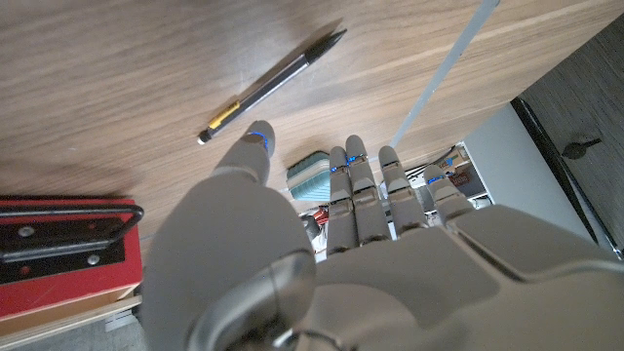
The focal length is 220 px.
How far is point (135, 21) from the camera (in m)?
0.106
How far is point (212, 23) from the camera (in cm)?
11.7
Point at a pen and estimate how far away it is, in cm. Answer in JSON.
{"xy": [319, 48], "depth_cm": 14.8}
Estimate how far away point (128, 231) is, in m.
0.218
